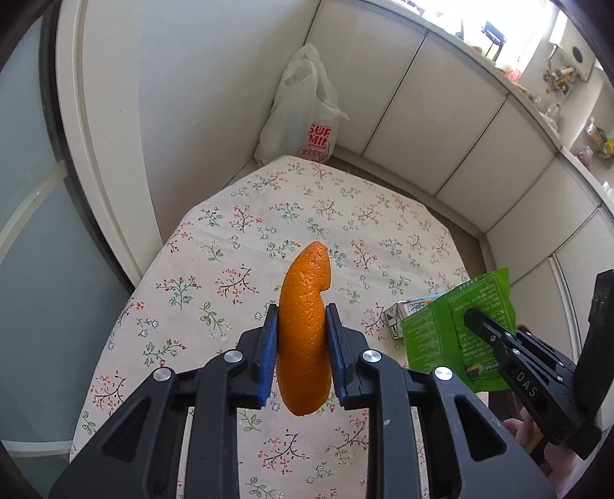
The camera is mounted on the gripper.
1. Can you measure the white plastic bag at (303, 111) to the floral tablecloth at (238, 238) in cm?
58.8 centimetres
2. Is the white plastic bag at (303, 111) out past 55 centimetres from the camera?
yes
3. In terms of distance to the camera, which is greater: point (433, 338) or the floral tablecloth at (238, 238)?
the floral tablecloth at (238, 238)
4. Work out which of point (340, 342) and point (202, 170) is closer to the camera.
point (340, 342)
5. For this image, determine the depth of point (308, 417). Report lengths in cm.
22.6 centimetres
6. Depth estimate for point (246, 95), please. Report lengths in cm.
54.5 centimetres
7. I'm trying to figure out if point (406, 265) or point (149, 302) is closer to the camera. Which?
point (149, 302)
